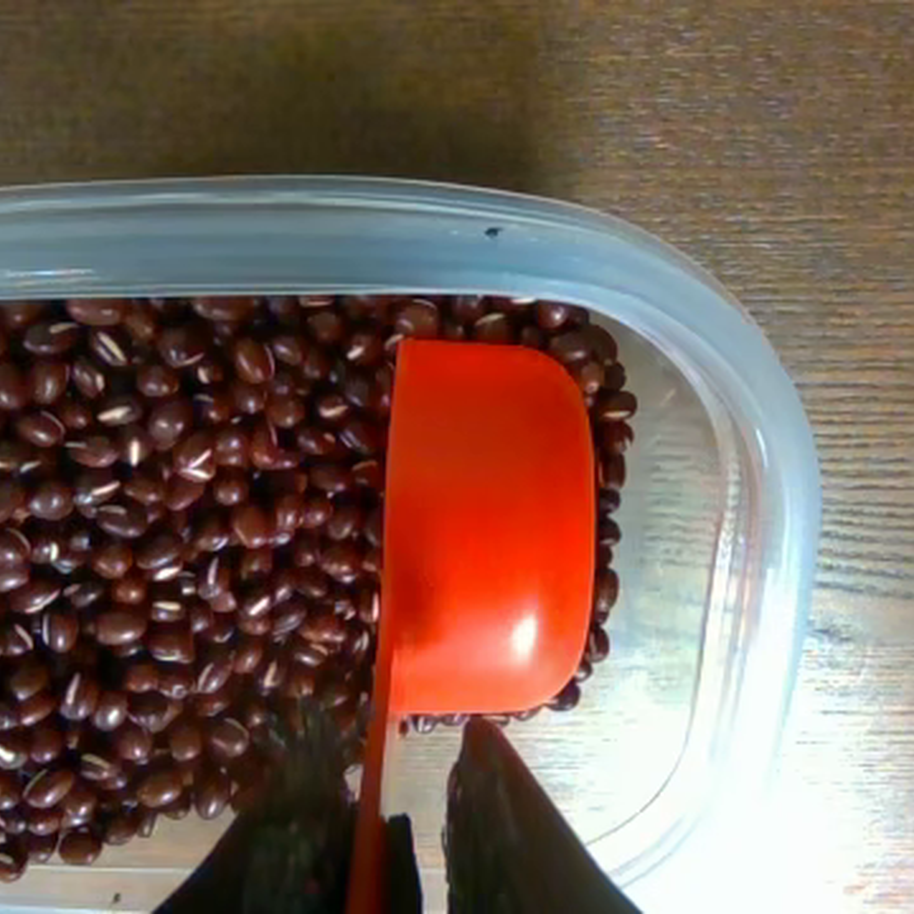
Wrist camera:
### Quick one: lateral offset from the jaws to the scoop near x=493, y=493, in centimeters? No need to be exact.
1 to the right

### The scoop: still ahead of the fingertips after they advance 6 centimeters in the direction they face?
No

